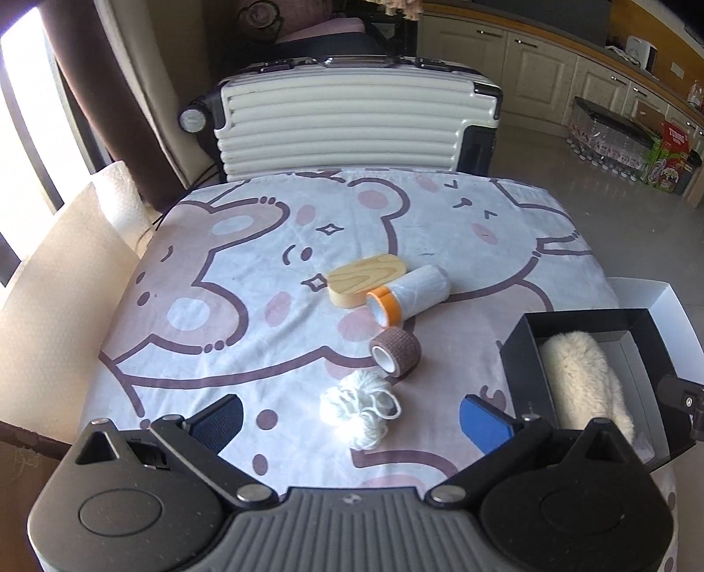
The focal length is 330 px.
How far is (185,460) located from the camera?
6.8cm

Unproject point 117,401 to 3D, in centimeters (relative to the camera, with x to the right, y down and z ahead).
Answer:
(-27.8, 9.5, 31.0)

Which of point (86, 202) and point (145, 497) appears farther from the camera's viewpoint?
point (86, 202)

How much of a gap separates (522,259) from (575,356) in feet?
0.676

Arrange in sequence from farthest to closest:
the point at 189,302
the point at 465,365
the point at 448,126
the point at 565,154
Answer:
the point at 565,154 > the point at 448,126 > the point at 189,302 > the point at 465,365

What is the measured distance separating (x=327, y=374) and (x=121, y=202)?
1.451 feet

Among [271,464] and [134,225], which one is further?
[134,225]

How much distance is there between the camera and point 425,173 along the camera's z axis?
0.508 m

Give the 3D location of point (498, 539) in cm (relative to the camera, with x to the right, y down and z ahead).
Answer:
(2.6, 3.9, 4.5)

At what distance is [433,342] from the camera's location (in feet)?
1.104

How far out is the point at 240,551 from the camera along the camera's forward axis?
43 mm

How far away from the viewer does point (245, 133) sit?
1.519 feet

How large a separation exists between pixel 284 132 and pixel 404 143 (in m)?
0.200

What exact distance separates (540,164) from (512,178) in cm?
23.7

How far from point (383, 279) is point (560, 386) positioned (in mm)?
215

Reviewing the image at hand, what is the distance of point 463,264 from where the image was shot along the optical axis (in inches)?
15.82

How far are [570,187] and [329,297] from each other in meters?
1.015

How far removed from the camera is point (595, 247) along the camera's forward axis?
691mm

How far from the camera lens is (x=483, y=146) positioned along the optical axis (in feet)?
1.614

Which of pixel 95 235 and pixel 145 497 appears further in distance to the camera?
pixel 95 235

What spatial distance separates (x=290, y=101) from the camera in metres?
0.423

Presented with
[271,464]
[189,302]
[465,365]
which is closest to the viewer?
[271,464]

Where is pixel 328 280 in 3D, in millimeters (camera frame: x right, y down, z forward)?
(-24, -45, 362)
